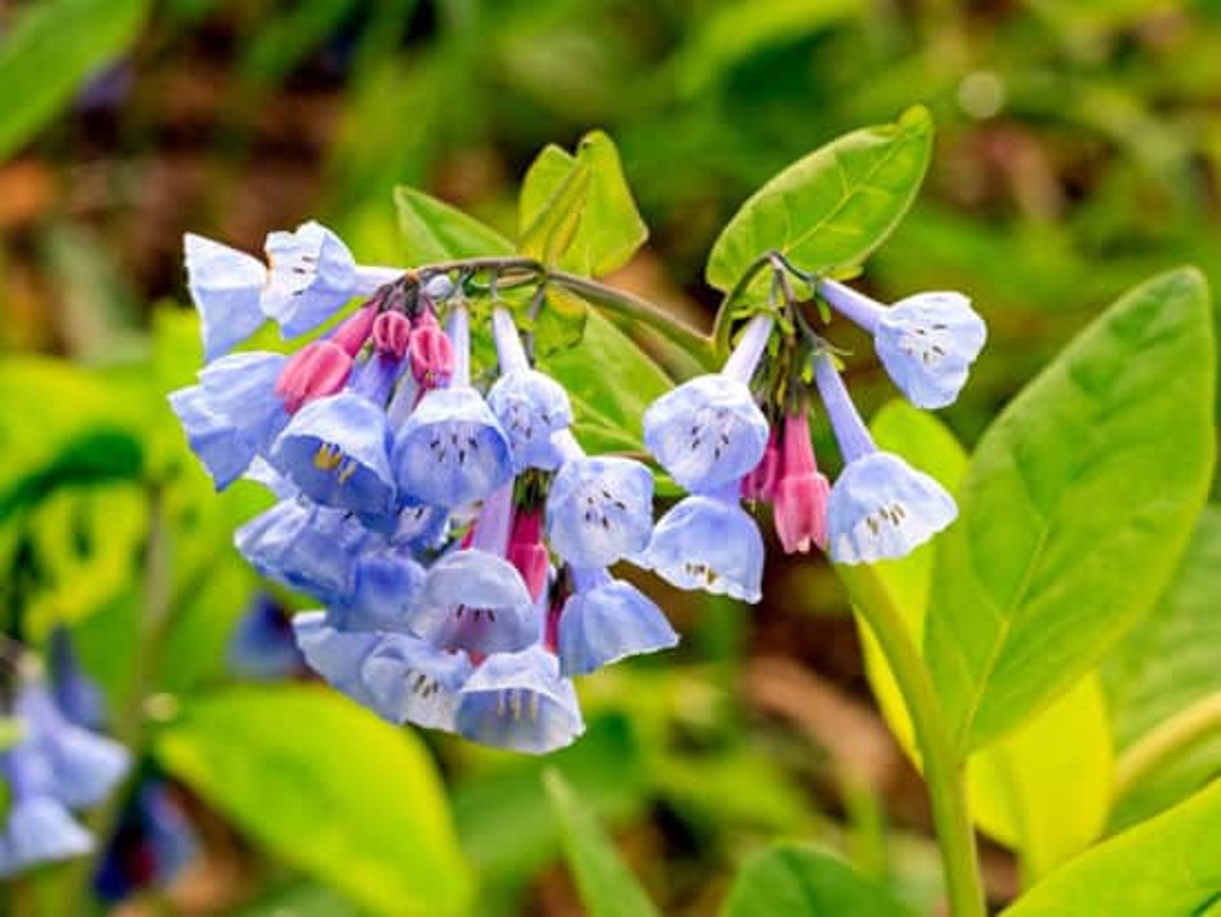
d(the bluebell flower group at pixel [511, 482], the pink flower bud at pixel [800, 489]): 3.6 cm
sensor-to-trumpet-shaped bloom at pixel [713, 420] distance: 31.6 cm
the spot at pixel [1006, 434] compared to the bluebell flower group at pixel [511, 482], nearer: the bluebell flower group at pixel [511, 482]
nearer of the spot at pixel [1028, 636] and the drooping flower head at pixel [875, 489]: the drooping flower head at pixel [875, 489]
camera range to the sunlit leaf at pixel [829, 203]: 34.9 cm
